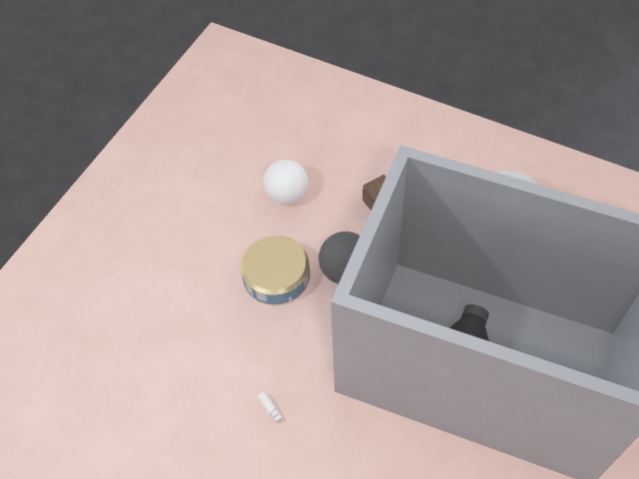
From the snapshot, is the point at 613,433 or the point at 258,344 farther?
the point at 258,344

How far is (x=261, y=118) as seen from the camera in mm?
1132

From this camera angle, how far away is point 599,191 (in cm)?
104.2

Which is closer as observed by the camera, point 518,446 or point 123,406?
point 518,446

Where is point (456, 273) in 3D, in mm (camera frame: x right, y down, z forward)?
(169, 42, 950)

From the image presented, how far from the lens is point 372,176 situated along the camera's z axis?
106.8 cm

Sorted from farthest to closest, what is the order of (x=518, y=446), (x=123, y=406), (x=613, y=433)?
(x=123, y=406), (x=518, y=446), (x=613, y=433)

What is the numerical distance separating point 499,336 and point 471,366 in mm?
228

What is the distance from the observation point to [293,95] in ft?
3.79

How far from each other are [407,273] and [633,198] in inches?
13.08

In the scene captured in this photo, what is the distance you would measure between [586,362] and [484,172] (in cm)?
28.3

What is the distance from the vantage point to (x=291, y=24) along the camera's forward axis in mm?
2434

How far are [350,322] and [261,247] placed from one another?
265 millimetres

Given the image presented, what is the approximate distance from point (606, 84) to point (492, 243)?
62.96 inches

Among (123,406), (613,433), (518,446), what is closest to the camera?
(613,433)

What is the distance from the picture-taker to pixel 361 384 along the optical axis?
33.45 inches

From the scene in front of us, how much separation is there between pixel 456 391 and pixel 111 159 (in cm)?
60.3

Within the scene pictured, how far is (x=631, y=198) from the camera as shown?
1034 mm

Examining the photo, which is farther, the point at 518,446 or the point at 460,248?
the point at 460,248

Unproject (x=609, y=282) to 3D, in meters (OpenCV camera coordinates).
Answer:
(0.320, 0.048, 0.845)

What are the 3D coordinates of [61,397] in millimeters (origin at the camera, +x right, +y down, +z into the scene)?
(-299, 183, 907)

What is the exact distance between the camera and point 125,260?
1.01 m

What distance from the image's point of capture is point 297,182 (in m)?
1.00
